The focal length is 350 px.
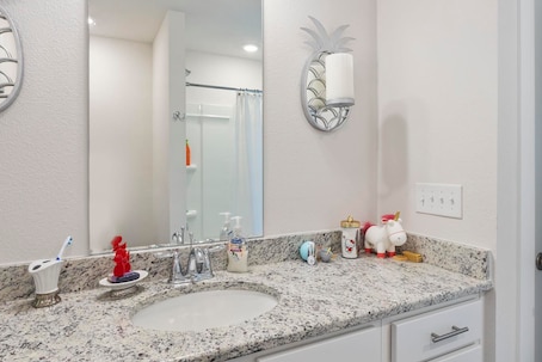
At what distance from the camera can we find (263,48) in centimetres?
140

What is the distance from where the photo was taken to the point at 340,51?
1.56 meters

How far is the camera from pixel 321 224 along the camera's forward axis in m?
1.53

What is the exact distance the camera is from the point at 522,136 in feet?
3.83

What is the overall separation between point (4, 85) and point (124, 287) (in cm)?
68

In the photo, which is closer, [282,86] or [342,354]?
[342,354]

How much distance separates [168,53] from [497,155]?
46.5 inches

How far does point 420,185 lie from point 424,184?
0.06 ft

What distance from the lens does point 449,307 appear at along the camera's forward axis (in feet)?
3.55

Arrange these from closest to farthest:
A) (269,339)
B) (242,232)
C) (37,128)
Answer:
(269,339) → (37,128) → (242,232)

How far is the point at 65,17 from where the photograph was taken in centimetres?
111

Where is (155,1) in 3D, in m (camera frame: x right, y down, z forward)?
(-0.40, -0.63, 1.24)

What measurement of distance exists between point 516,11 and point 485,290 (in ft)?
3.14

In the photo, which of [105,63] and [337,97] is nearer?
[105,63]

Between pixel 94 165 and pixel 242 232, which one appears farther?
pixel 242 232

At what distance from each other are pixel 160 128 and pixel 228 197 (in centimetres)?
35

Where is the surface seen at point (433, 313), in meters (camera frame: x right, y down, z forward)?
(0.50, 0.40, 1.04)

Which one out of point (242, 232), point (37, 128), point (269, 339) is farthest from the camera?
point (242, 232)

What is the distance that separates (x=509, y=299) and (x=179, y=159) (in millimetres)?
1252

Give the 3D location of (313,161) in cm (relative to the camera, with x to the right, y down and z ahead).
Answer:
(19, -8, 151)

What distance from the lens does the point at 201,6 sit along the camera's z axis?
4.35ft

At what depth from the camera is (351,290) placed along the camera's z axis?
3.53 ft

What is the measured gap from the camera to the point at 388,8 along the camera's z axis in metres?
1.58
